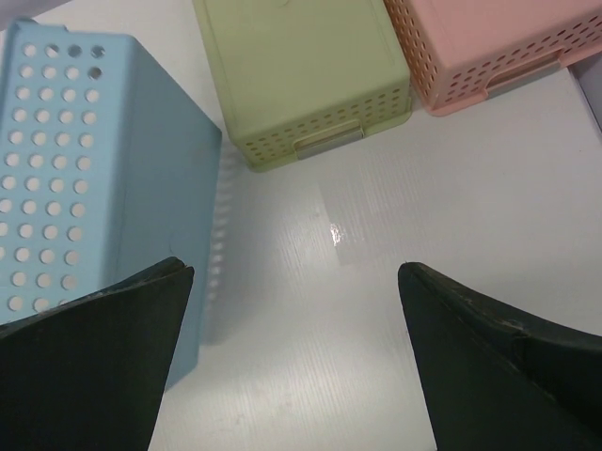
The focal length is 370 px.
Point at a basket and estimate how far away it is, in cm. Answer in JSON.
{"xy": [312, 80], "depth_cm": 36.8}
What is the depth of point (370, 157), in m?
0.433
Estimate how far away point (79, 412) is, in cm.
7.5
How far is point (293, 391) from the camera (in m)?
0.414
